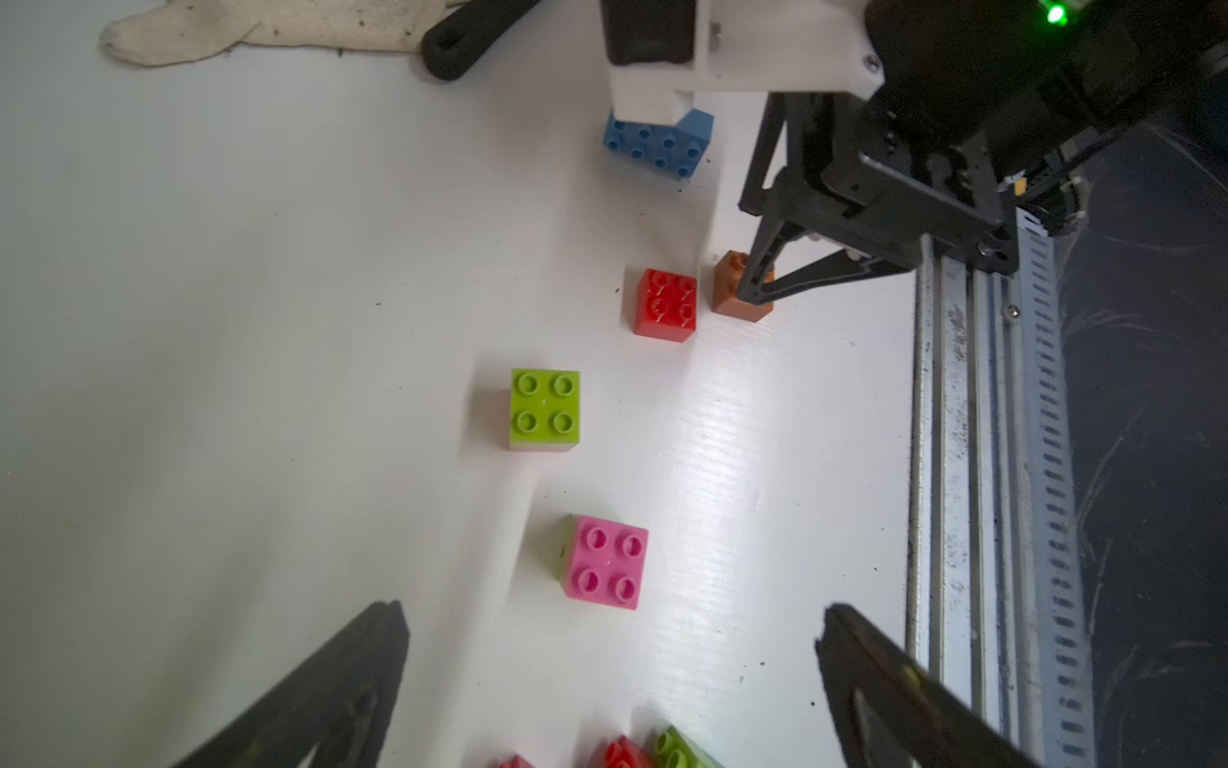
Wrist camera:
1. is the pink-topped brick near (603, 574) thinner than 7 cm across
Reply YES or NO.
YES
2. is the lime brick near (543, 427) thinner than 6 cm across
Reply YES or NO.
YES
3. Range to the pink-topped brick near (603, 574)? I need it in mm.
183 mm
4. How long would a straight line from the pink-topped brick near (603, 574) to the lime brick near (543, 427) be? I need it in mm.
64 mm
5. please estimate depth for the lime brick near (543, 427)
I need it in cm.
19.2 cm
